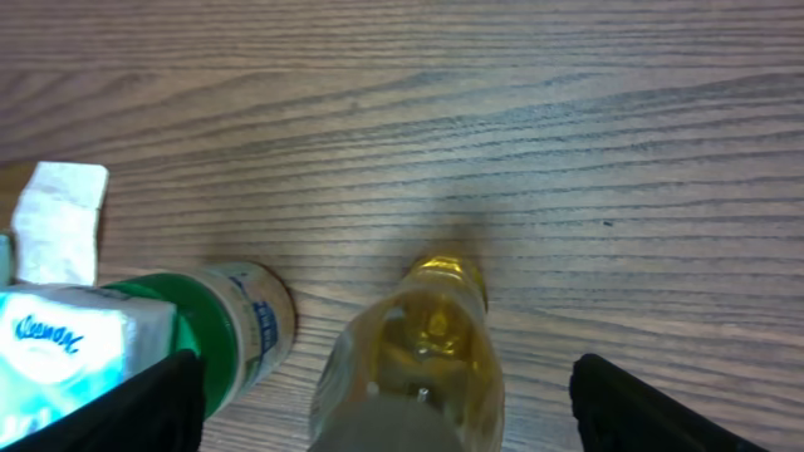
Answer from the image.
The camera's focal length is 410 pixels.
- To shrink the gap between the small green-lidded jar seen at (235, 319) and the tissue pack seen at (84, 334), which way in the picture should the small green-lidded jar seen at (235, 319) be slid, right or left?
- Left
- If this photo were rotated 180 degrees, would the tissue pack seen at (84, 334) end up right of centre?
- Yes
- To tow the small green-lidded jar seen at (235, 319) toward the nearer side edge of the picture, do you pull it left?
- Yes
